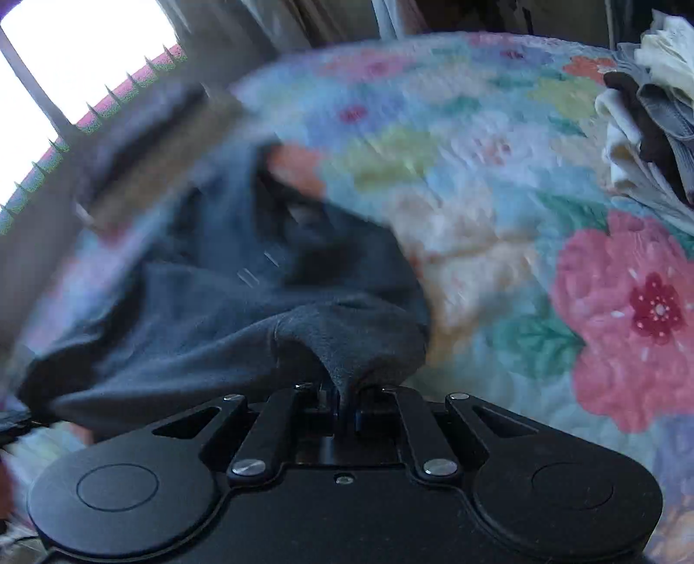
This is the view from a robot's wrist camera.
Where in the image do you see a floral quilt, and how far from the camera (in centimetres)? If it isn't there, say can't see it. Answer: 499,182, 25cm
